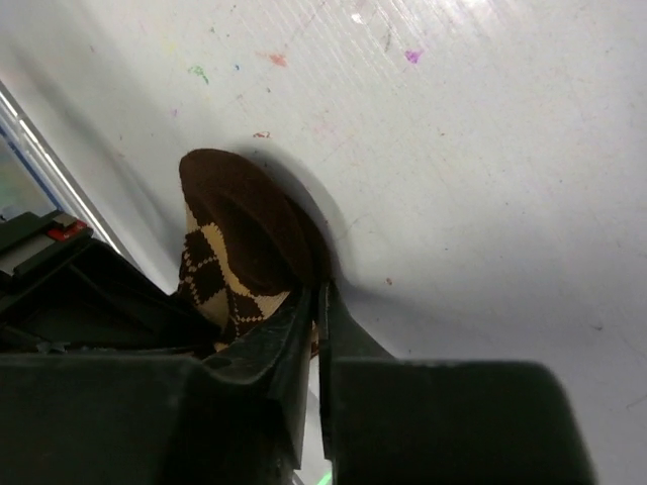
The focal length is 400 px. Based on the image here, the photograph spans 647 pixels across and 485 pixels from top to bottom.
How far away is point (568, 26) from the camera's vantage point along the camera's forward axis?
65mm

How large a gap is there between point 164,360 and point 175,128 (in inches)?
5.90

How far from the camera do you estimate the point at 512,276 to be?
96mm

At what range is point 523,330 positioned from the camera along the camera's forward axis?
0.336ft

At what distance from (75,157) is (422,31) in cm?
27.4

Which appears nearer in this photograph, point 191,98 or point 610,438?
point 610,438

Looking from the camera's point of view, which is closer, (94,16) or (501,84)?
(501,84)

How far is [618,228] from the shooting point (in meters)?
0.08

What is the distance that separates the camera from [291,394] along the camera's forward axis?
8.4 centimetres

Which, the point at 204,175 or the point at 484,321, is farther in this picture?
the point at 204,175

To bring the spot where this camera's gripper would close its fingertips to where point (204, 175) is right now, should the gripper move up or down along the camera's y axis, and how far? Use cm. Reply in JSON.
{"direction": "up", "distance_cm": 4.2}

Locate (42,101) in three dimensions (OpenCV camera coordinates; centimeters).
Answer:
(-18.8, -9.1, 25.6)

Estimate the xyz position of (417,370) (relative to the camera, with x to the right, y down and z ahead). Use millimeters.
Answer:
(7, 11, 34)

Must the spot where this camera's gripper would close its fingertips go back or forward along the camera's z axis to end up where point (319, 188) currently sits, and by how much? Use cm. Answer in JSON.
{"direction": "back", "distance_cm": 2.5}

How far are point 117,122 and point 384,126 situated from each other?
0.16 metres

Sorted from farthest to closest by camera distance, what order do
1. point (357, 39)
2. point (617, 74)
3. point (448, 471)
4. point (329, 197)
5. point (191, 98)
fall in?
point (191, 98), point (329, 197), point (357, 39), point (617, 74), point (448, 471)

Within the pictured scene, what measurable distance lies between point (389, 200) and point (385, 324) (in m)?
0.05

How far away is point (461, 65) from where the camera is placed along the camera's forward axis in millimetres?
79

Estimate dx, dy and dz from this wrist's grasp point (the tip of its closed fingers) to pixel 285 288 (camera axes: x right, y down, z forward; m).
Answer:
(-0.012, 0.000, 0.001)

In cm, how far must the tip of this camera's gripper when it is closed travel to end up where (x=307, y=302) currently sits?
2.5

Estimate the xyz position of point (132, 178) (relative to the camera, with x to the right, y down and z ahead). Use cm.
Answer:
(-11.2, -3.5, 22.2)

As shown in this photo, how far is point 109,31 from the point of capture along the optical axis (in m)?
0.16

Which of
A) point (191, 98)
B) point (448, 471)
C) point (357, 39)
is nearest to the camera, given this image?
point (448, 471)

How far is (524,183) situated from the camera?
0.08m

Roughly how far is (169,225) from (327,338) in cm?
16.3

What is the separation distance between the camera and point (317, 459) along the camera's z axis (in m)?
0.27
